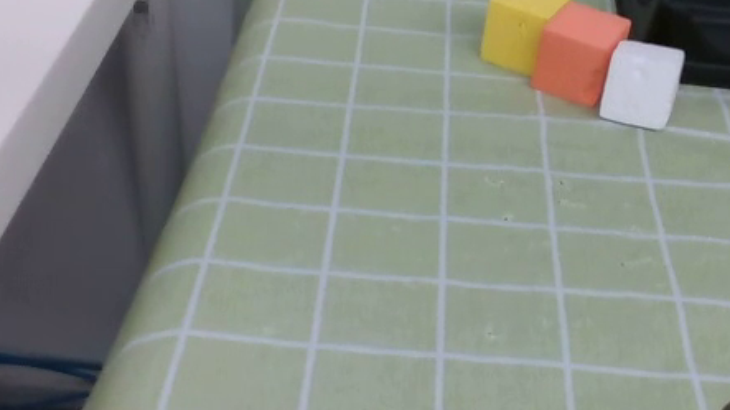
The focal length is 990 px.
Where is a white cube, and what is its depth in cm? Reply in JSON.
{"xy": [645, 73], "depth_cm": 48.6}
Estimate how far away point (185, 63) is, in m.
0.838
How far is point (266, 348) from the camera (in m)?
0.368
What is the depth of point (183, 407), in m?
0.343
